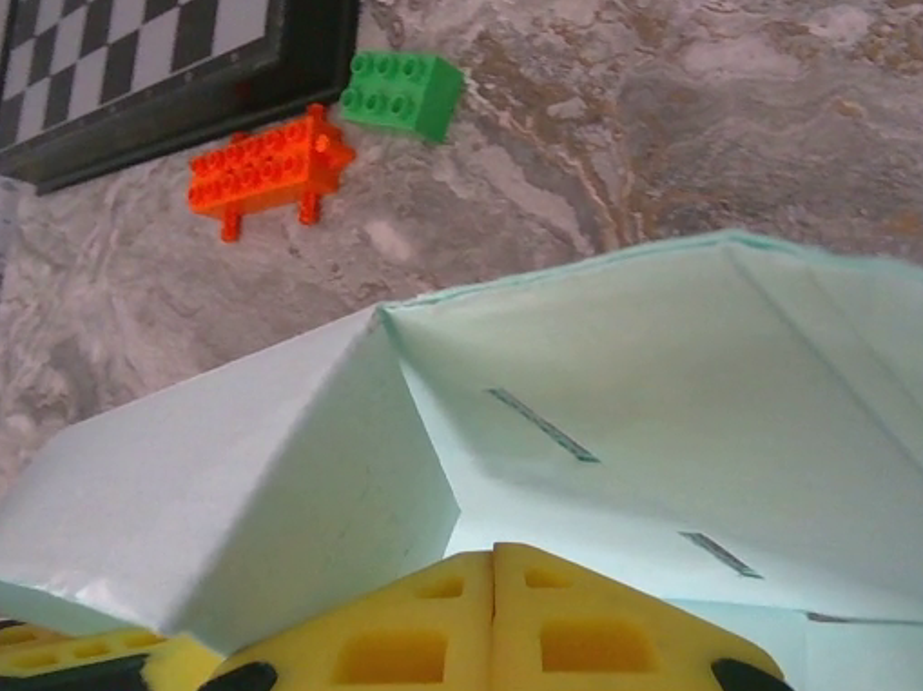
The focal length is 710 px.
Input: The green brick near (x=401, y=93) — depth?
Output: ~29.3 cm
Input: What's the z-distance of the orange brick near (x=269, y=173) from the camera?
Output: ~33.9 cm
